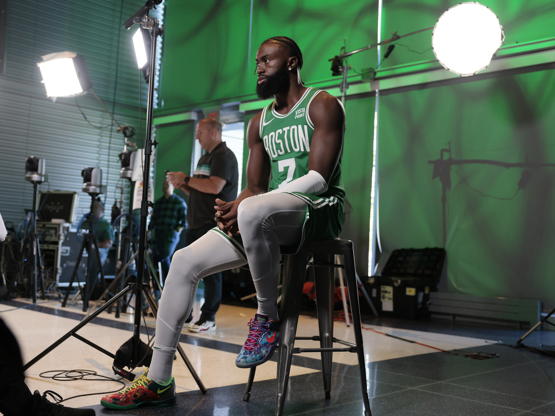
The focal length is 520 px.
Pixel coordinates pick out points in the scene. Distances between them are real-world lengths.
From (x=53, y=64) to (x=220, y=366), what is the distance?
4.35m

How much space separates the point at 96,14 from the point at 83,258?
4386mm

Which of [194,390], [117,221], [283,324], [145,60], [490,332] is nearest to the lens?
[283,324]

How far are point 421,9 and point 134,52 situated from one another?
549 centimetres

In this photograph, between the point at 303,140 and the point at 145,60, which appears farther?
the point at 145,60

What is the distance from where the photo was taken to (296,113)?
2.01m

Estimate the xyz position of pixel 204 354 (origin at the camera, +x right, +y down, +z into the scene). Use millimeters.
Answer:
(-437, 874, 3077)

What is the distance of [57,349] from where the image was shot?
2.99 m

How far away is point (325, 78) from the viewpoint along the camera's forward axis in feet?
23.9

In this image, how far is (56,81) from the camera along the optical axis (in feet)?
18.5

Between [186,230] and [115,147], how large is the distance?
5.27 m

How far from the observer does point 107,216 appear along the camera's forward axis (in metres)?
9.56

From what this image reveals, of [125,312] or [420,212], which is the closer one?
[125,312]

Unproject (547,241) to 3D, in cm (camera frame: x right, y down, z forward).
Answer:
(283, 36, 542)

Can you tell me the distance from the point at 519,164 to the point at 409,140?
1345 mm

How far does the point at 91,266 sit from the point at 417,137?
4.52m

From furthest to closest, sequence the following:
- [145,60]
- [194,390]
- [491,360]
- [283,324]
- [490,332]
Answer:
[490,332] → [491,360] → [145,60] → [194,390] → [283,324]

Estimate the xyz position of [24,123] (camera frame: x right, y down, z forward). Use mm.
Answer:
(-3892, -1307, 7946)

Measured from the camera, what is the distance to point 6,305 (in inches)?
208

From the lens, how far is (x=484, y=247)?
5.84 m

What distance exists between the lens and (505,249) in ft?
18.7

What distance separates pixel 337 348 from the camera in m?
1.93
